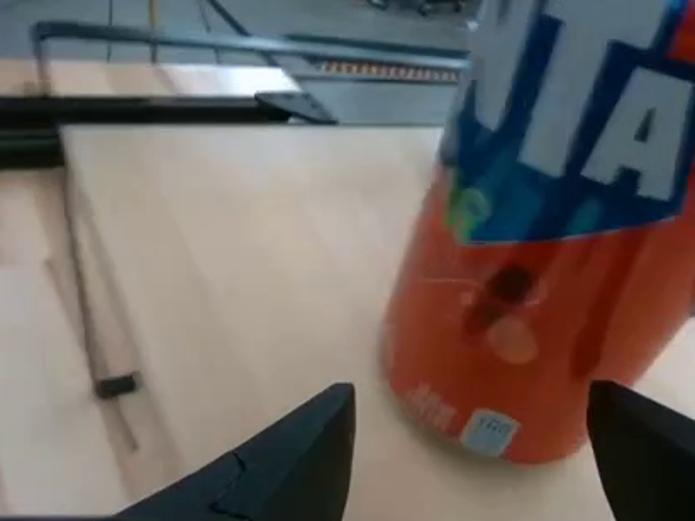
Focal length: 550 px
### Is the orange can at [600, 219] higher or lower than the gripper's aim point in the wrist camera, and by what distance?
up 37 mm

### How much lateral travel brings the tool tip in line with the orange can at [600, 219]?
right 19 mm

